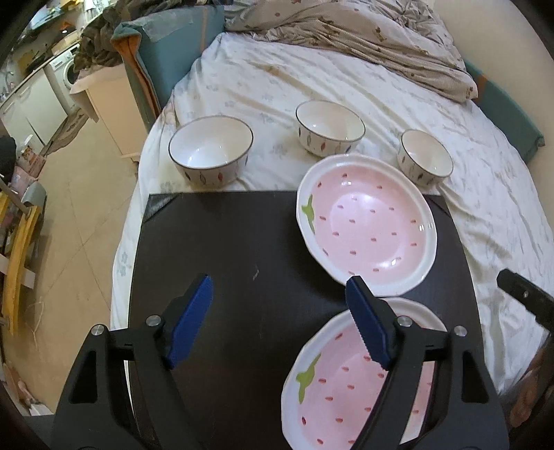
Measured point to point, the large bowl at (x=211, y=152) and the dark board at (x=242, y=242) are 149 mm apart.
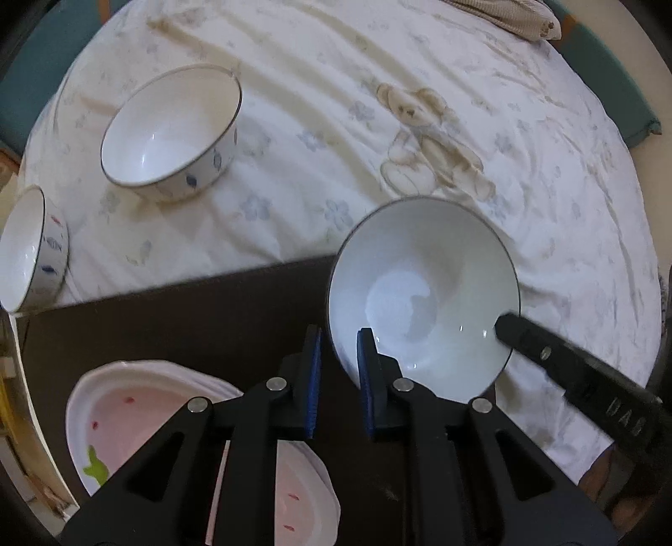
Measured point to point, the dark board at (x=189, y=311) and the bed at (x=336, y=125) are 176 mm apart.
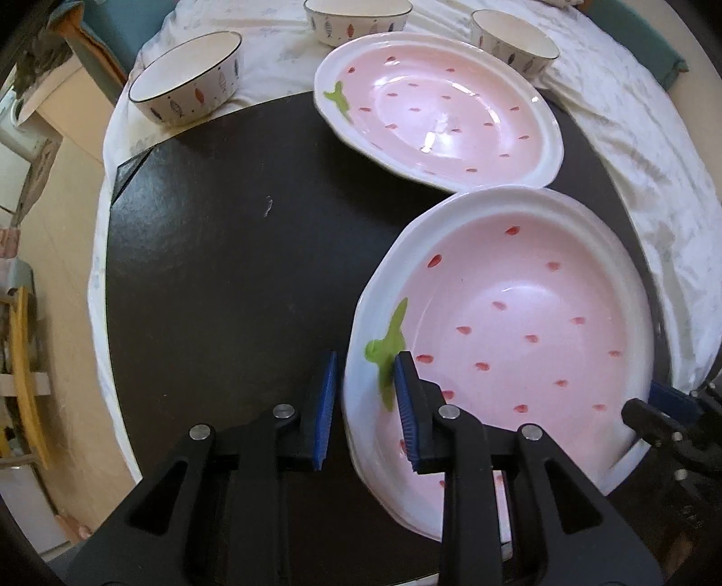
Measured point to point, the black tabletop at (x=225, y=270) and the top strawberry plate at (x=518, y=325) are 169 mm apart.
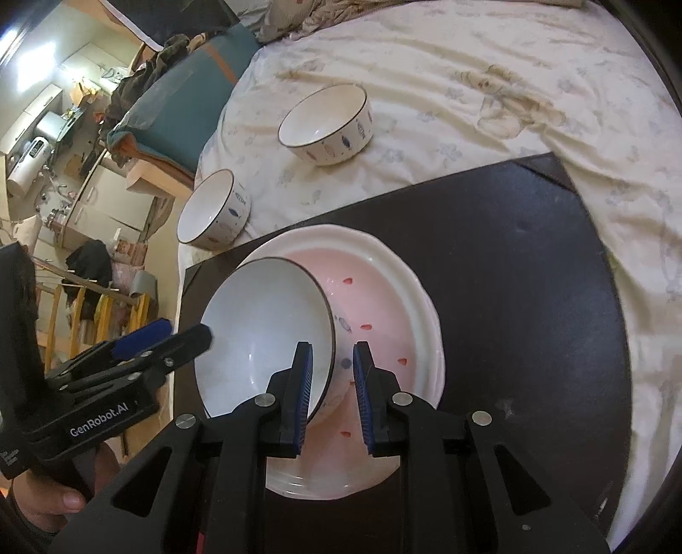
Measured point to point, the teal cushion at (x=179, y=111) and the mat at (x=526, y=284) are 635 mm apart.
